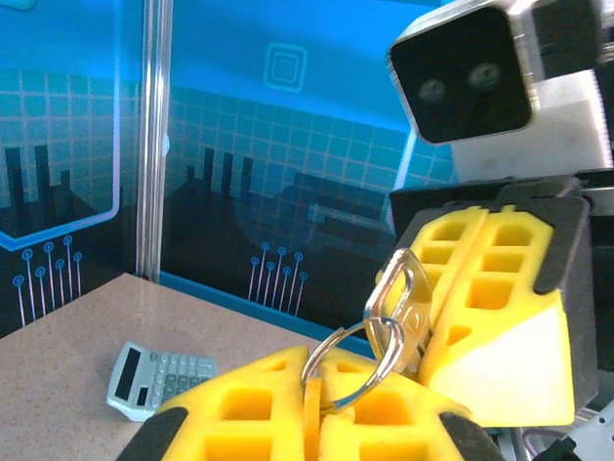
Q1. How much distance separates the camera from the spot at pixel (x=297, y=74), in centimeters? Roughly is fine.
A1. 66cm

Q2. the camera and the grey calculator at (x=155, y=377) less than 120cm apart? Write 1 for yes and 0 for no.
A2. 1

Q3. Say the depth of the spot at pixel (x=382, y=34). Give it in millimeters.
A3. 606mm

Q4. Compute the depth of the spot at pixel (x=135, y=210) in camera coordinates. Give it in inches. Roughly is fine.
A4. 32in

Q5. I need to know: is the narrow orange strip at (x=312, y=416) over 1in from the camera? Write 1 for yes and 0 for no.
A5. 1

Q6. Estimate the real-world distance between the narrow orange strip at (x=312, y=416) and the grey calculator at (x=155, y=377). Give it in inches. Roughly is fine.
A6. 22in

